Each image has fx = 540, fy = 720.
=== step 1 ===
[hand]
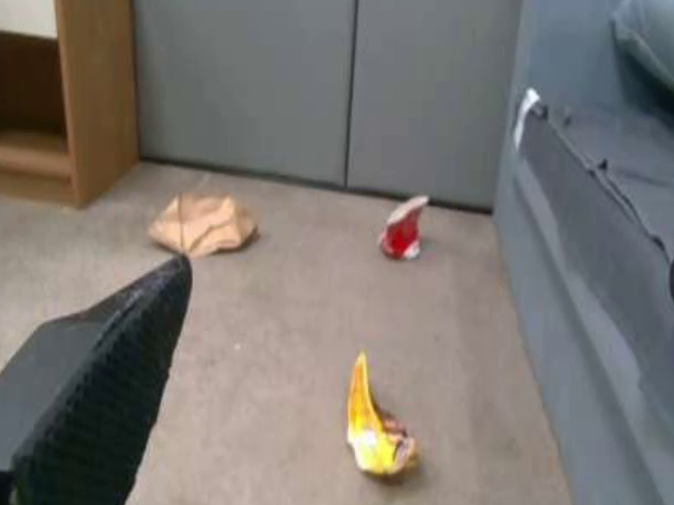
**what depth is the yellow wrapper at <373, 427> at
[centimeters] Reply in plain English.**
It's about 71 centimetres away.

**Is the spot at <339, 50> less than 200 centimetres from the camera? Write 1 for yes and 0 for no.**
1

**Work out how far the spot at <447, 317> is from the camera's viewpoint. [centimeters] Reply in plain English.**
I'd estimate 102 centimetres.

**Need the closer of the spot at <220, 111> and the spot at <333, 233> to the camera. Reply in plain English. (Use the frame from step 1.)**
The spot at <333, 233> sits closer.

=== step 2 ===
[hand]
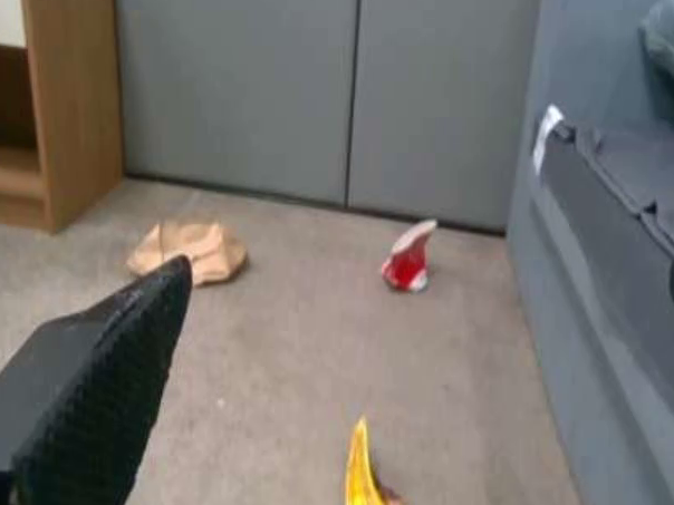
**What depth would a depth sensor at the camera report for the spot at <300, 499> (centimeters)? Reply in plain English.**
The camera is 65 centimetres from the spot at <300, 499>.

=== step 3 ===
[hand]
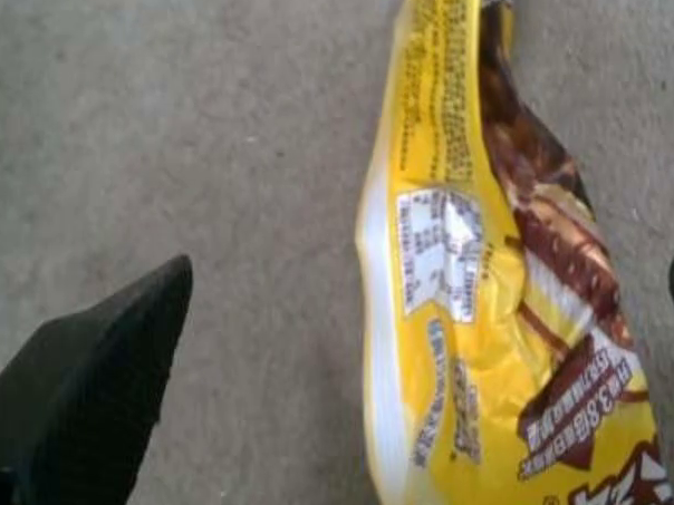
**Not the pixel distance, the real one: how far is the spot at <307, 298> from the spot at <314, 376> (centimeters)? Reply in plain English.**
Best guess: 2 centimetres.

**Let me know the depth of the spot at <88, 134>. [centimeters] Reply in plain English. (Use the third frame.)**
Estimated at 18 centimetres.

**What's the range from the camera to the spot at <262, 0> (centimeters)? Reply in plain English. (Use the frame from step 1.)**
Roughly 142 centimetres.

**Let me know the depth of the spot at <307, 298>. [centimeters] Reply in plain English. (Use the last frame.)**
16 centimetres or so.

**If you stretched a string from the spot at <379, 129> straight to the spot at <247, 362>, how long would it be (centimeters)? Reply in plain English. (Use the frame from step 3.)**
approx 7 centimetres

